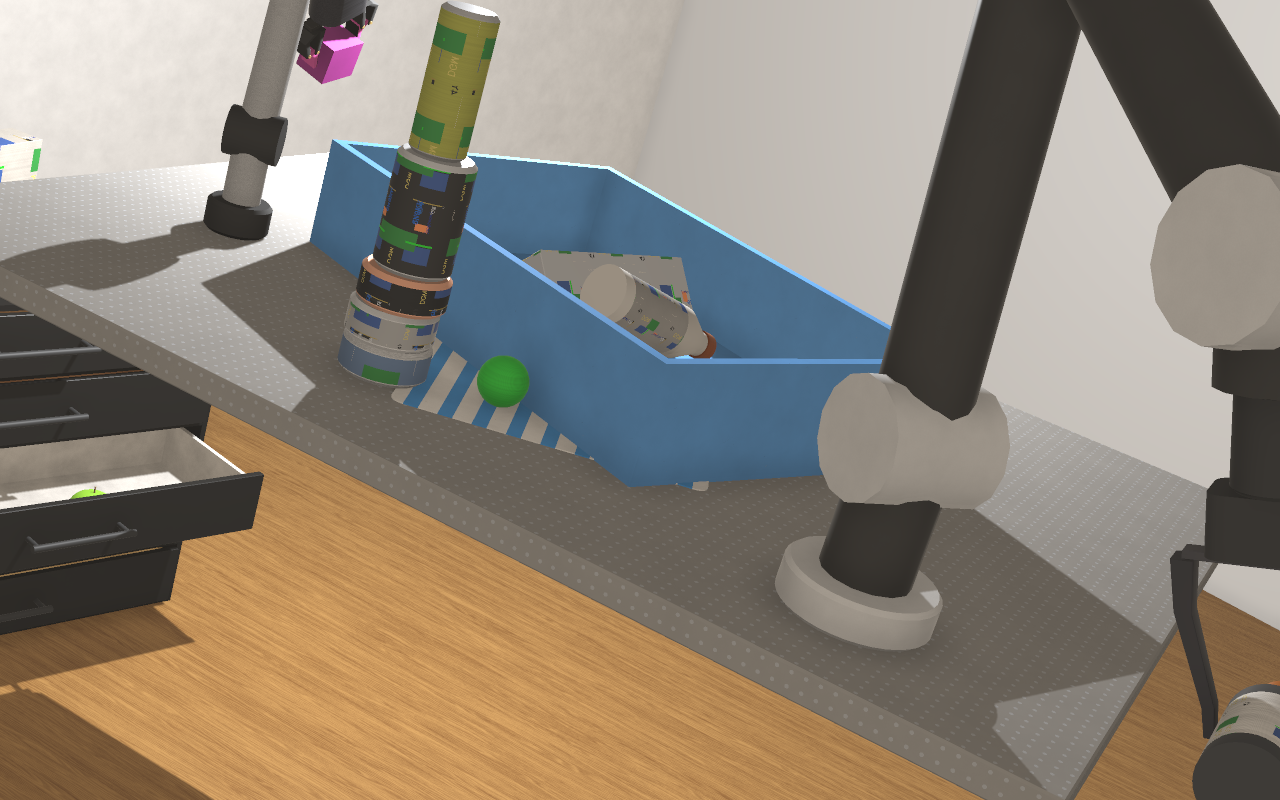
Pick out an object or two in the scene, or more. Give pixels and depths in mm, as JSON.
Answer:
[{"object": "ball", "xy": [503, 381], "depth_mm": 1592}]

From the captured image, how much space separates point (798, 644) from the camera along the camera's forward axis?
1334mm

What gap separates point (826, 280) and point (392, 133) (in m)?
1.352

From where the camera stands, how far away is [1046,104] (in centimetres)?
127.6

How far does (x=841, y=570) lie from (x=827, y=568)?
0.052 feet

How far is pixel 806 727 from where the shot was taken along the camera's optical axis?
3198 millimetres

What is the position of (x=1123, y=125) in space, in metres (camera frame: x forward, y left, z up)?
(4.499, -1.260, 0.716)

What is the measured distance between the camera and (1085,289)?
4605 mm

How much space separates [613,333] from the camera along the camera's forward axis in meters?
1.545

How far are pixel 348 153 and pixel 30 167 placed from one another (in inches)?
36.52

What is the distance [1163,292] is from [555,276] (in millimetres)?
877

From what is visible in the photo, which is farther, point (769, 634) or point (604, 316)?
point (604, 316)

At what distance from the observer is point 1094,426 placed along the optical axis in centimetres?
462.3

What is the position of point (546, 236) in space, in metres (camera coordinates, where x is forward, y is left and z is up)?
(2.132, 0.116, 0.202)

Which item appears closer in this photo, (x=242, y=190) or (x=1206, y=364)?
(x=242, y=190)

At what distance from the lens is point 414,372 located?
5.225ft

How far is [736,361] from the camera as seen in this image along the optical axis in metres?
1.556
